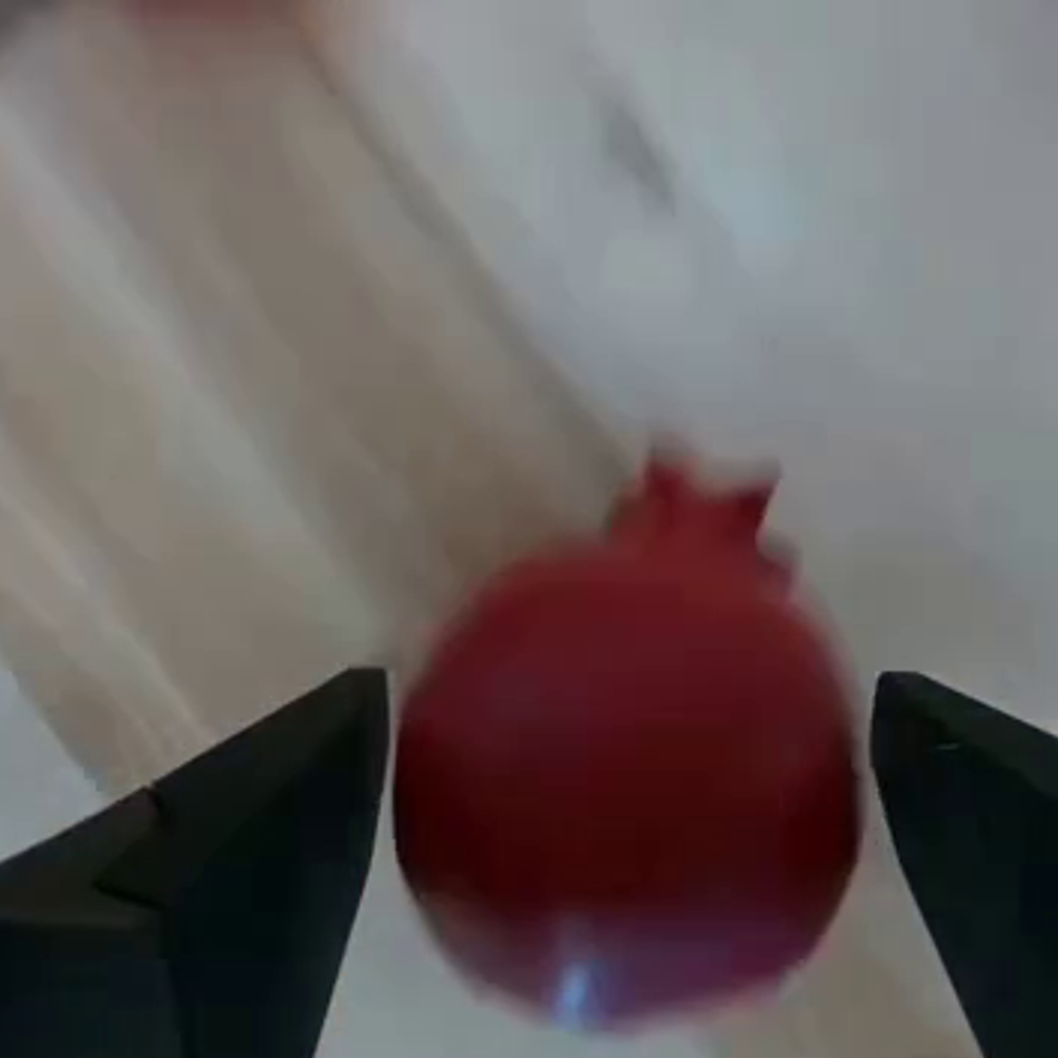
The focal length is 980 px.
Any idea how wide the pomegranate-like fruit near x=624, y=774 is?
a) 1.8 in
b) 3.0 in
a) 1.8 in
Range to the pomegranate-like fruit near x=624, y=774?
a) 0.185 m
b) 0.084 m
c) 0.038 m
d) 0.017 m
b) 0.084 m
